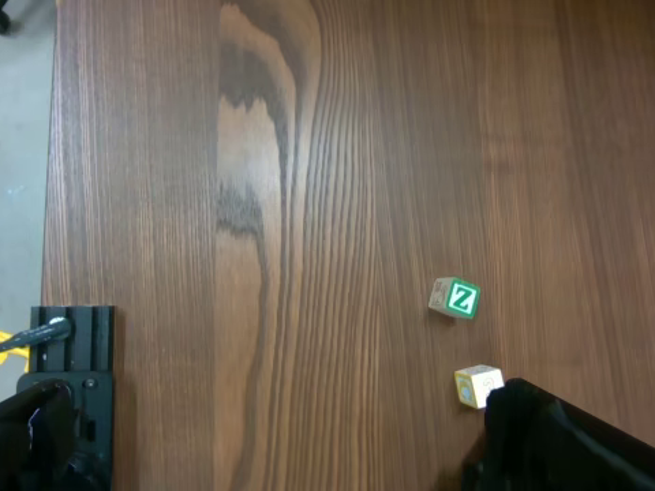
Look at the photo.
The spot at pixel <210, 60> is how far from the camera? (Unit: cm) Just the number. 41
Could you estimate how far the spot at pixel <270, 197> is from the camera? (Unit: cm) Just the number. 41
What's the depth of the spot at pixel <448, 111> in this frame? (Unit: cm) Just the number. 47
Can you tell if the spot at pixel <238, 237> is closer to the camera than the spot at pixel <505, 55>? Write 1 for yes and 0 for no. 1
